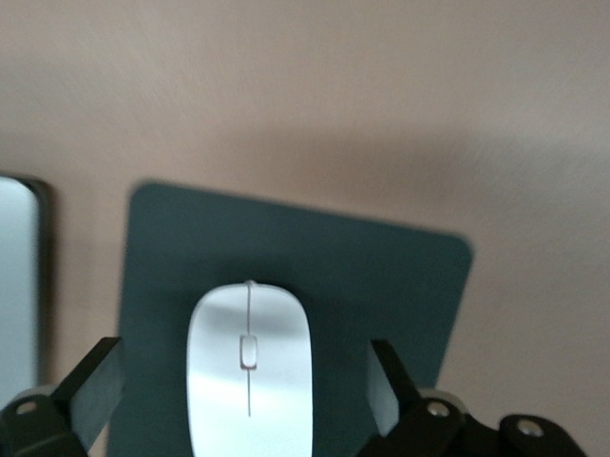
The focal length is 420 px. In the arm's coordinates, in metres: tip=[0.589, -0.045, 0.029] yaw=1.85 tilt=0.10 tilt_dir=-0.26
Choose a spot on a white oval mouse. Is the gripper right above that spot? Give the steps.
White oval mouse: at (250, 397)
Going straight down, the gripper lands at: (249, 340)
Gap right in the picture ≈ 0.000 m
Gap up in the picture ≈ -0.025 m
Picture right, in the arm's axes = (cos(yaw), sin(yaw)) = (cos(1.85), sin(1.85)) = (-0.276, 0.961)
Picture up, in the arm's axes = (-sin(yaw), cos(yaw)) = (-0.961, -0.276)
Move = gap right × picture right + gap up × picture up = 0.000 × (-0.276, 0.961) + (-0.025) × (-0.961, -0.276) = (0.024, 0.007) m
Goal = tip + move = (0.589, -0.045) + (0.024, 0.007) = (0.613, -0.038) m
Distance to move = √(0.024² + 0.007²) = 0.025 m
Lined up (within 0.02 m)? 0.025 ≥ 0.02, so no
